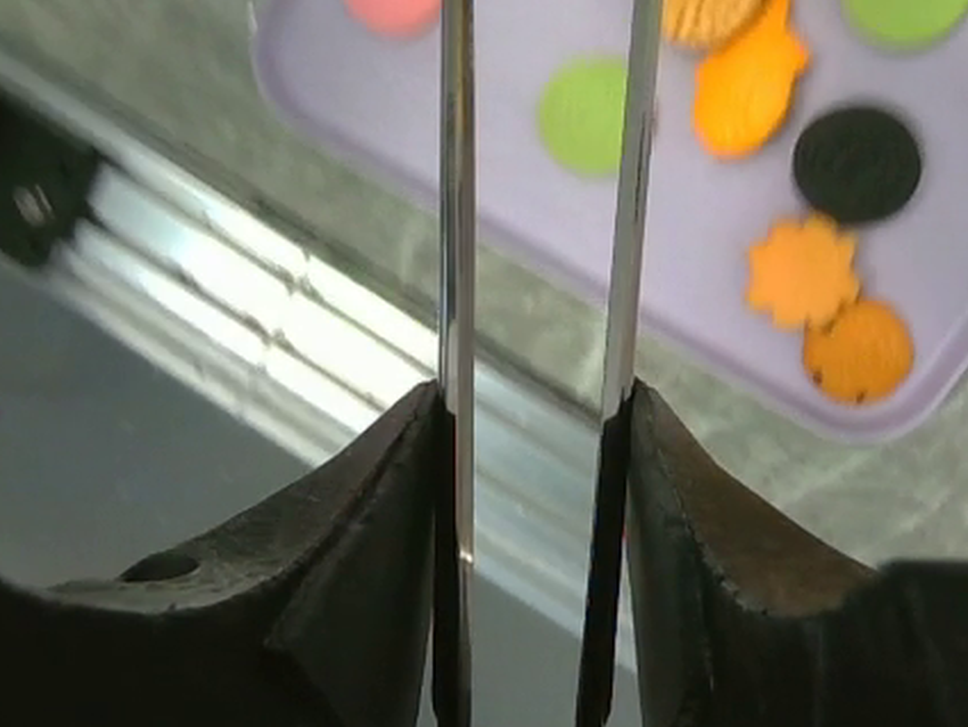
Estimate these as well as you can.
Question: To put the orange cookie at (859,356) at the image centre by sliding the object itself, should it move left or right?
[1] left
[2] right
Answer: 1

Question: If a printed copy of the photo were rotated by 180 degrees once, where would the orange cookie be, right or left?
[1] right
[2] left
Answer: 2

